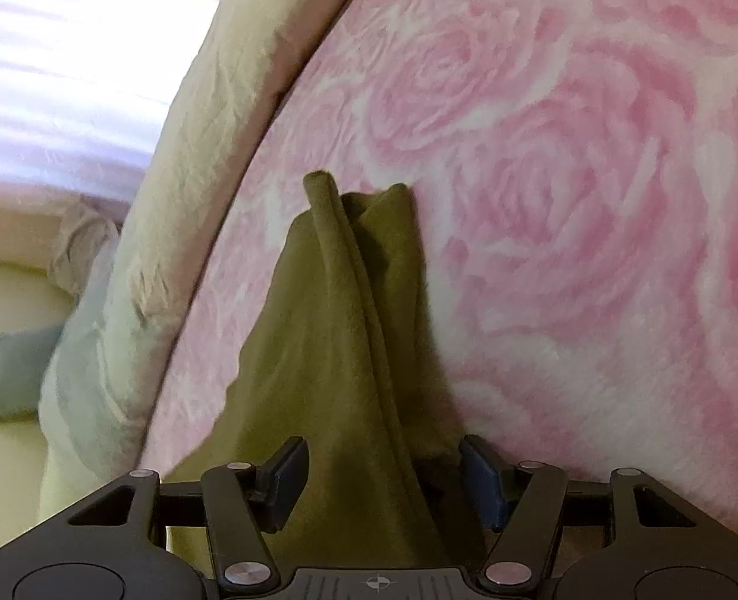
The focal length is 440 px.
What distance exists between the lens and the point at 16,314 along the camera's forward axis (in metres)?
1.515

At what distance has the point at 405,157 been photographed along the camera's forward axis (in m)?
0.231

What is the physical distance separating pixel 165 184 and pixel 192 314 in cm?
18.9

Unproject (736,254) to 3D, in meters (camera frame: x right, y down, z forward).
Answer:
(0.094, -0.014, 0.084)

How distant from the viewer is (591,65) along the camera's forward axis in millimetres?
136

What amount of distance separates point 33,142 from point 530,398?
6.438 feet

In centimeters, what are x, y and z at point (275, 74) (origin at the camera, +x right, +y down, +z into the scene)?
(-10.2, -24.6, 42.9)

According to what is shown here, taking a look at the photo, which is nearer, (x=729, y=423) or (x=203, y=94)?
(x=729, y=423)

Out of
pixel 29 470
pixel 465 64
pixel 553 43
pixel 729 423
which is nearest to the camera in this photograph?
pixel 729 423

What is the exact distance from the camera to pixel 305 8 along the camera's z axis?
0.387 m

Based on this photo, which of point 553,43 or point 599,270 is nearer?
point 599,270

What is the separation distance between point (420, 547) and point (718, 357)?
9.7 centimetres

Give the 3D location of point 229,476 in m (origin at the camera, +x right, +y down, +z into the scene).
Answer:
(-0.031, 0.038, 0.088)

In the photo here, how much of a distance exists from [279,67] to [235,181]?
149 mm

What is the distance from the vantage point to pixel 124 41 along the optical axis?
1.229 meters

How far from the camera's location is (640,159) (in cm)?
11.5

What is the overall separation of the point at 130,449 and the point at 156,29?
139.7cm

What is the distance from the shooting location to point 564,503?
0.076 meters

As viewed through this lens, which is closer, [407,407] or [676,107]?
[676,107]

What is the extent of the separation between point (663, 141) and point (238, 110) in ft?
1.474

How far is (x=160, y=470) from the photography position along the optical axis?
631 mm

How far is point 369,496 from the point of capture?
12.7cm

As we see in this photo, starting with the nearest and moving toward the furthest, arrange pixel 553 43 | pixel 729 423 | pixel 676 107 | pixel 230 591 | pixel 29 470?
pixel 230 591 → pixel 729 423 → pixel 676 107 → pixel 553 43 → pixel 29 470
